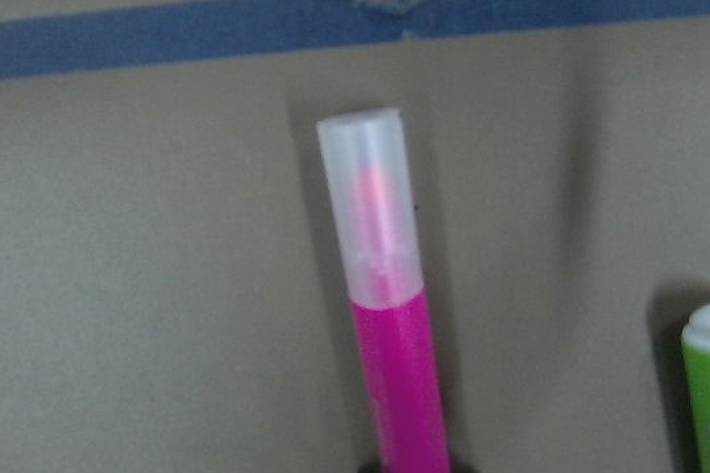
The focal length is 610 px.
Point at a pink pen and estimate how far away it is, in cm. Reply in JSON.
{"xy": [362, 144], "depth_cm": 11.3}
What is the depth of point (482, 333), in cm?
13.7
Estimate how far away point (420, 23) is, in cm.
11.1
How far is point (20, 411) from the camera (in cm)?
14.8
